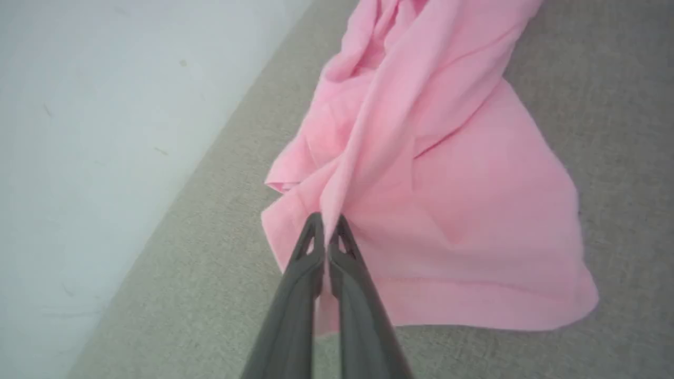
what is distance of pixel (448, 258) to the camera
around 11.8 centimetres
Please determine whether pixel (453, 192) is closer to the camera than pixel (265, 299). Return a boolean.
true
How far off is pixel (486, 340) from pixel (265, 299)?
around 12.4 centimetres
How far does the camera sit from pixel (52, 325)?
around 30.3 centimetres
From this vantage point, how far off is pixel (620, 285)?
around 10.5 centimetres
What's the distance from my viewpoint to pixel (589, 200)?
around 12.2 centimetres
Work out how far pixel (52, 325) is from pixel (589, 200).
around 54.6 centimetres
